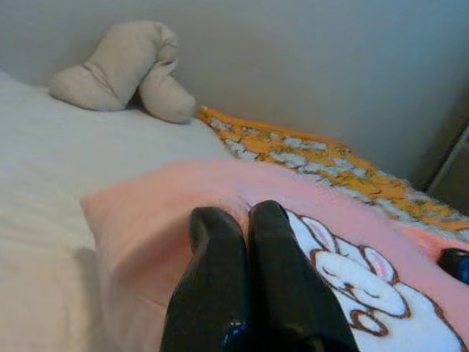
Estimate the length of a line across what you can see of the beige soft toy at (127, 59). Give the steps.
Actual size ≈ 28.4 cm
Opposite edges: (120, 110), (133, 21)
Size in pixels = sqrt((133 - 120)^2 + (110 - 21)^2) = 90 px
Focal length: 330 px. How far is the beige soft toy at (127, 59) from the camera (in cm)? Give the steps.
Distance from the camera = focal length * actual size / size in pixels = 330 * 28.4 / 90 = 104.1 cm
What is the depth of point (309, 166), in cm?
112.3
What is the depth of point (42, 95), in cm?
97.8
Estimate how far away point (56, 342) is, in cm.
32.0
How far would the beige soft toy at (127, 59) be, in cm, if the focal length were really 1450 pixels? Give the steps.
Distance from the camera = focal length * actual size / size in pixels = 1450 * 28.4 / 90 = 457.6 cm
